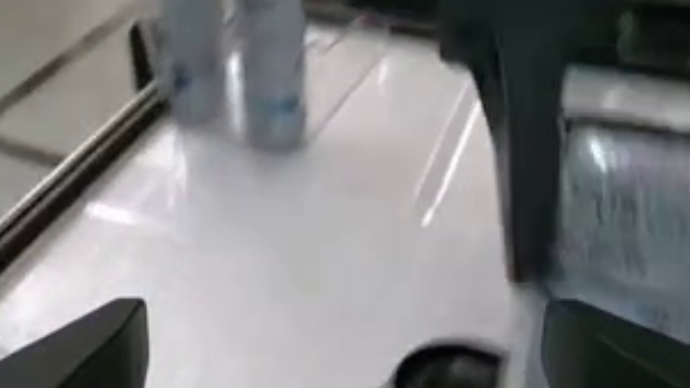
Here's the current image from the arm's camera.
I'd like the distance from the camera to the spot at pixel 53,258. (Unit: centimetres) About 55.5cm from the camera.
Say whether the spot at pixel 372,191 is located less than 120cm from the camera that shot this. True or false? True.
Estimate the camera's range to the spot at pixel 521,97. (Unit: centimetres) Close to 15.6cm.
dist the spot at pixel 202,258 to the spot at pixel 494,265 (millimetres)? Around 216mm.
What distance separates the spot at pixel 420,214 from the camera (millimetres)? Roughly 596mm from the viewpoint.
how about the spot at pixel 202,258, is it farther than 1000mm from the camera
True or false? False.
